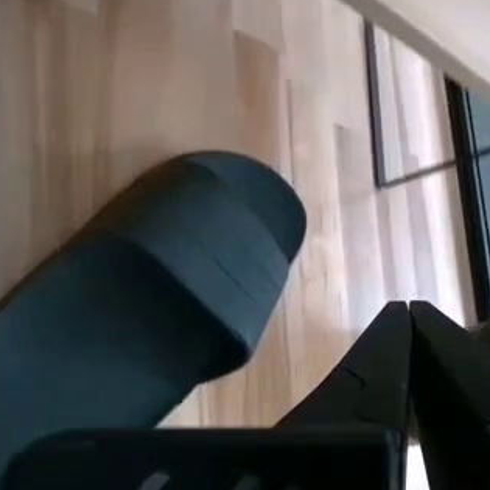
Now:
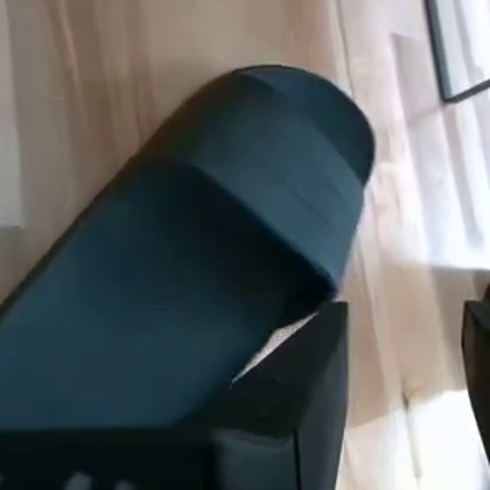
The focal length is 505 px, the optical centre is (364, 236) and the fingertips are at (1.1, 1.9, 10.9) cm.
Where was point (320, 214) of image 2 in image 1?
[244, 288]
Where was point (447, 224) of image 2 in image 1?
[369, 296]
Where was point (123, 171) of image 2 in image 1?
[75, 238]
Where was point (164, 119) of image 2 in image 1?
[116, 192]
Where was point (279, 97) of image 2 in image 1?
[219, 184]
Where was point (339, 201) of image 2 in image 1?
[265, 278]
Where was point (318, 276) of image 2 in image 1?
[236, 342]
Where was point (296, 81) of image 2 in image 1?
[238, 169]
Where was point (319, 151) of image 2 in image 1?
[250, 233]
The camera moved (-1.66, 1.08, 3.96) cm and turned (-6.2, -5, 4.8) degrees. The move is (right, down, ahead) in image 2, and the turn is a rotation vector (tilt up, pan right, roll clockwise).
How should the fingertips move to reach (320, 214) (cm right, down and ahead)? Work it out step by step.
In image 1: (244, 288)
Lens distortion: small
Without the rotation = (244, 288) rotated by (6.2, 5, -4.8) degrees = (293, 241)
Parallax in x = 293 − 320 = -27 px
Pixels from centre = 293 − 364 = -71 px
Depth = (focal length × move right − pixels from centre × move ahead) / parallax = (505 × (-1.66) − (-71) × 3.96) / (-27) = (-838.3 − (-281.16)) / (-27) = -557.14 / (-27) = 20.6 cm
Right of the camera = (x − centre x) × depth / focal length = (320 − 364) × 20.6 / 505 = -1.8 cm
Down from the camera = (y − centre y) × depth / focal length = (214 − 236) × 20.6 / 505 = -0.9 cm
Offset = (right, down, depth) − fingertips = (-1.8, -0.9, 20.6) − (1.1, 1.9, 10.9) = (-2.9, -2.8, 9.7) cm
Would the fingertips close on that exact spot? no
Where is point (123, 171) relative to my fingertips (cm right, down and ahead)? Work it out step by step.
In image 1: (75, 238)
Lens distortion: small
Without the rotation = (75, 238) rotated by (6.2, 5, -4.8) degrees = (129, 206)
Parallax in y = 206 − 171 = 35 px
Pixels from centre = 206 − 236 = -30 px
Depth = (focal length × move down − pixels from centre × move ahead) / parallax = (505 × 1.08 − (-30) × 3.96) / 35 = (545.4 − (-118.8)) / 35 = 664.2 / 35 = 19.0 cm
Right of the camera = (x − centre x) × depth / focal length = (123 − 364) × 19.0 / 505 = -9.1 cm
Down from the camera = (y − centre y) × depth / focal length = (171 − 236) × 19.0 / 505 = -2.4 cm
Offset = (right, down, depth) − fingertips = (-9.1, -2.4, 19.0) − (1.1, 1.9, 10.9) = (-10.2, -4.3, 8.1) cm
Would the fingertips close on that exact spot? no
